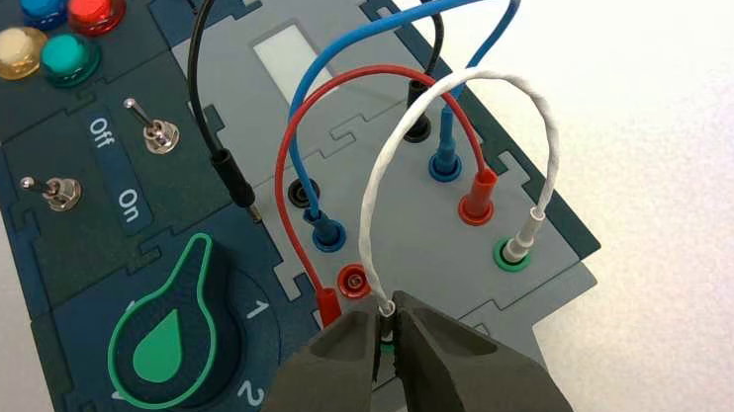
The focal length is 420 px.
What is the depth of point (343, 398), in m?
0.07
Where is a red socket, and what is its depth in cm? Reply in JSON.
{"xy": [355, 283], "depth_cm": 15.9}
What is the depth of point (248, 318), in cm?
16.5
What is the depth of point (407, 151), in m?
0.18
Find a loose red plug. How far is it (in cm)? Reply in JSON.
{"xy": [328, 303], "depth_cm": 15.2}
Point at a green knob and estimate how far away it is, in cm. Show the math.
Location: (167, 335)
Edges: (143, 297), (230, 374)
Size in the image = sqrt((230 - 143)^2 + (374 - 297)^2) = 116 px
Real size ≈ 4.2 cm
Depth = focal length * real size / size in the image = 420 * 4.2 / 116 = 15.2 cm
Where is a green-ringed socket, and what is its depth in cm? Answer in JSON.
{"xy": [510, 255], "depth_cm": 15.2}
